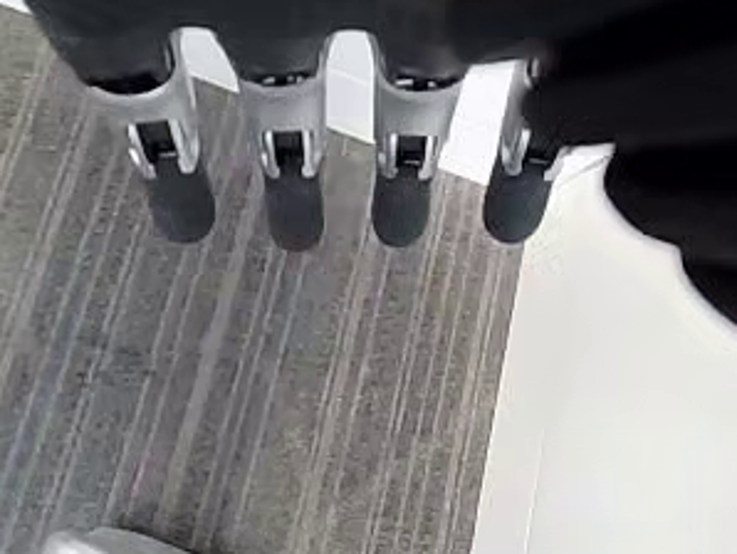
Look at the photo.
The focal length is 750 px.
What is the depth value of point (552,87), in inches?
~3.0 in

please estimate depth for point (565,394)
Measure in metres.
~0.582 m

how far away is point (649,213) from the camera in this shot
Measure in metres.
~0.079 m

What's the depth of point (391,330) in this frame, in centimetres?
~65.9 cm

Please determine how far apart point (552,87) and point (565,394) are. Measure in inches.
~21.0 in

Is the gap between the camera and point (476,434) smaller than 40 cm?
No

